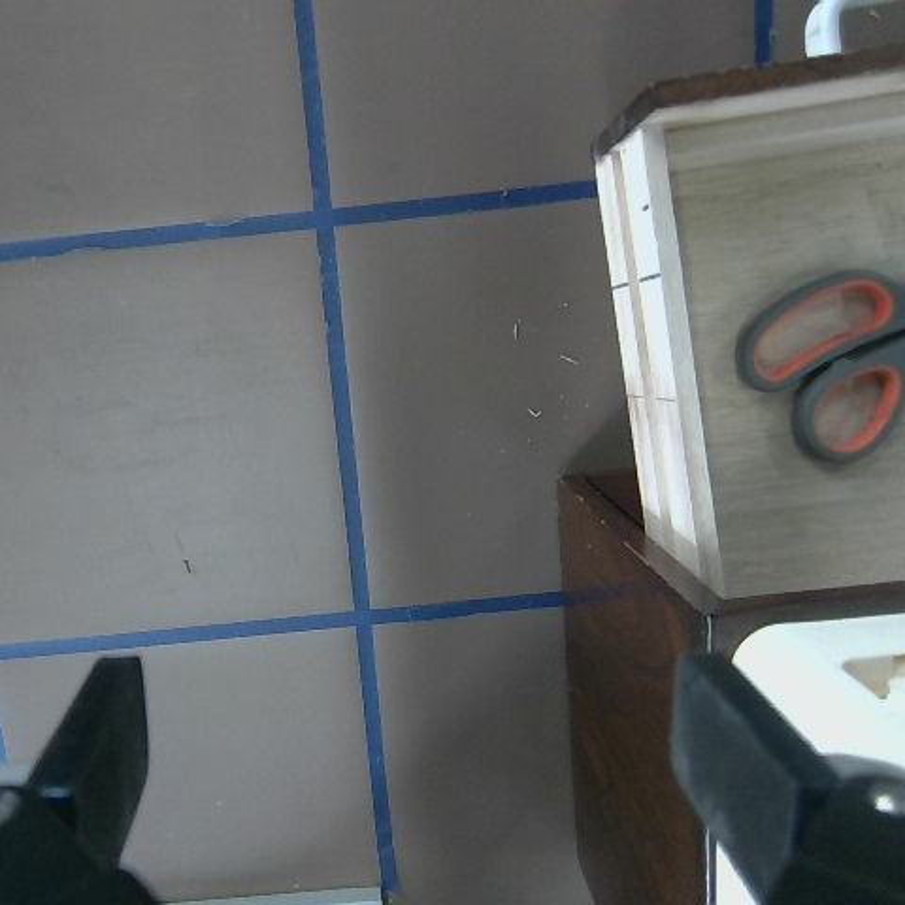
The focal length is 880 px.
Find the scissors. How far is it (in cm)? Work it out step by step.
Location: (849, 338)
Edge pixels: (800, 288), (902, 407)
Apparent span = √((902 − 800)² + (407 − 288)²) = 157 px
Real span ≈ 6.7 cm
Depth = focal length × real span / apparent span = 880 × 6.7 / 157 = 37.6 cm
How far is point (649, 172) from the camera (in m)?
0.325
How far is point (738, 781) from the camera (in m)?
0.113
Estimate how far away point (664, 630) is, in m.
0.344
